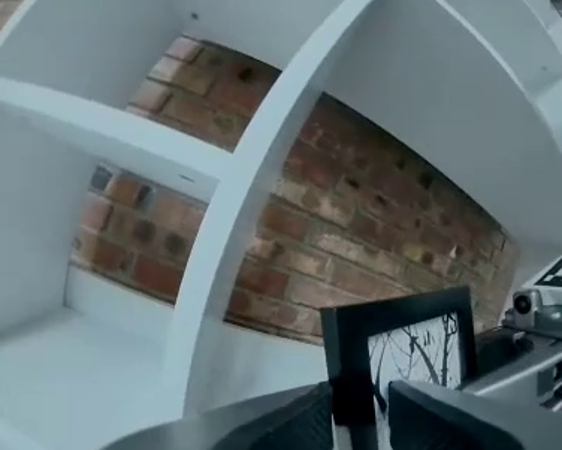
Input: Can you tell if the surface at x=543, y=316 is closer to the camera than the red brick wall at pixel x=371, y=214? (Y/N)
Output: Y
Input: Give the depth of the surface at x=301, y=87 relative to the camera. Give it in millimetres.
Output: 125 mm
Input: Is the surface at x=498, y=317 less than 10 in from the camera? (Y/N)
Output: N
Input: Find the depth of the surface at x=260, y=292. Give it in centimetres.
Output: 43.5 cm
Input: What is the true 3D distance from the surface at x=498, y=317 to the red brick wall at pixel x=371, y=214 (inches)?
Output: 25.7 in
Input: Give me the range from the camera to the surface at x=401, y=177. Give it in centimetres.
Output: 47.5 cm
